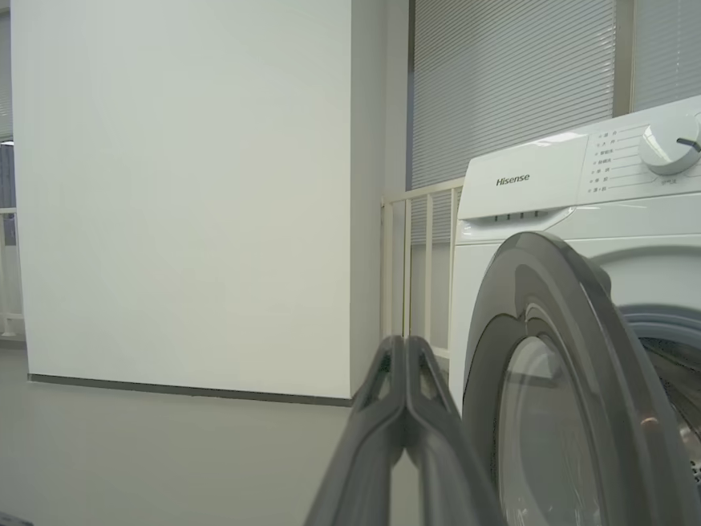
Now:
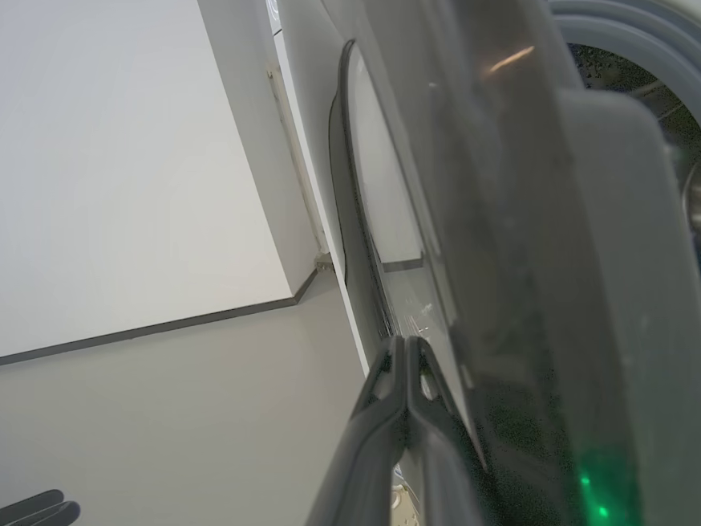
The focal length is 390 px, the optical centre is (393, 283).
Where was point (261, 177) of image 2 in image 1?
[353, 287]
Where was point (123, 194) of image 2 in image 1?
[234, 271]
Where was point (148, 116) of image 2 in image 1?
[279, 217]
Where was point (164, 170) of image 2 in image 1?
[276, 261]
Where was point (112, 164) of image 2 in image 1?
[236, 245]
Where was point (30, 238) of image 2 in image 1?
[143, 284]
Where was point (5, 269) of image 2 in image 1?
[110, 303]
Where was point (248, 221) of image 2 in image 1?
[331, 322]
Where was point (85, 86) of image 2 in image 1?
[239, 181]
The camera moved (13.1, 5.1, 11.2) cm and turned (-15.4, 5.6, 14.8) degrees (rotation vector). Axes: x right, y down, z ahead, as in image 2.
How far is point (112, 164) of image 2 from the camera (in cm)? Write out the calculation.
Match in image 1: (236, 245)
Lens distortion: too large to triangulate
Depth by eye ≈ 140.7 cm
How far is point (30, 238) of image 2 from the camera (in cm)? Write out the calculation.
Match in image 1: (143, 284)
Lens distortion: too large to triangulate
Depth by eye ≈ 148.7 cm
